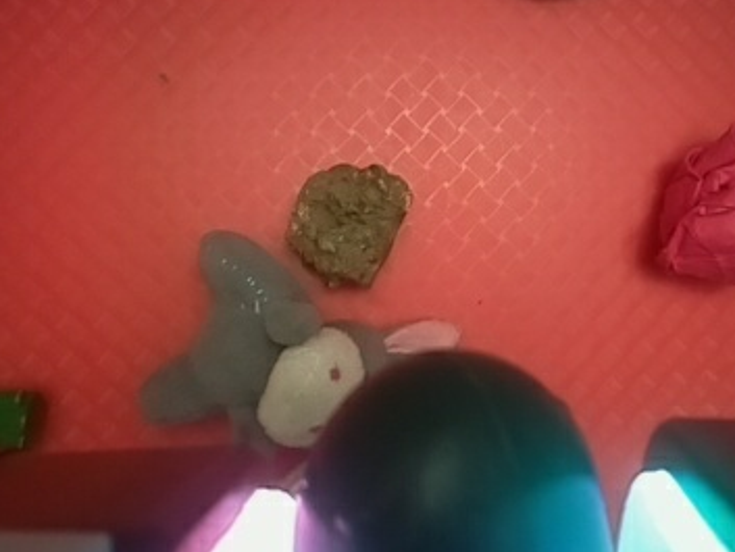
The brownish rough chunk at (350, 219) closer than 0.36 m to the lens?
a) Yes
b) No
a
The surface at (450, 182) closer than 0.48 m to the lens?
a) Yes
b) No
a
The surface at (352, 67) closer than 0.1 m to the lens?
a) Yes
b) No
b
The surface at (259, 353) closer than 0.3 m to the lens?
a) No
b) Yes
b
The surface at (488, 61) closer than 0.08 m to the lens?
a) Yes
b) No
b
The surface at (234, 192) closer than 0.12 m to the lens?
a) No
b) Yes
a
